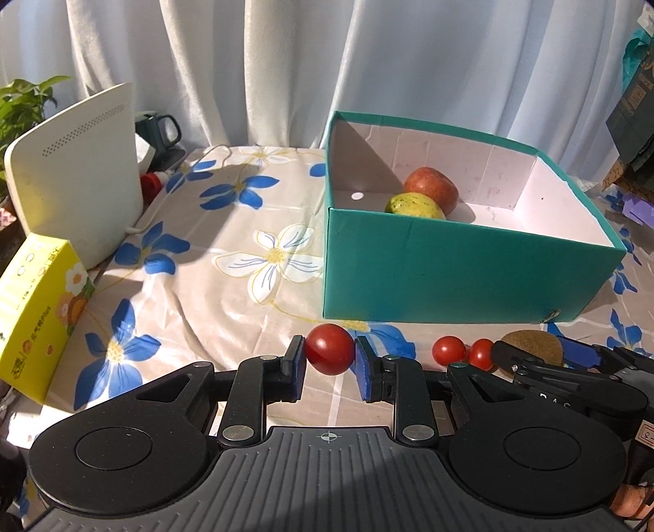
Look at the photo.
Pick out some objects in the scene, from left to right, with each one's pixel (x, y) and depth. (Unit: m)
1. dark mug: [149, 127], 0.387 m
2. yellow mango: [417, 204], 0.276 m
3. red apple: [428, 181], 0.316 m
4. teal cardboard box: [522, 242], 0.179 m

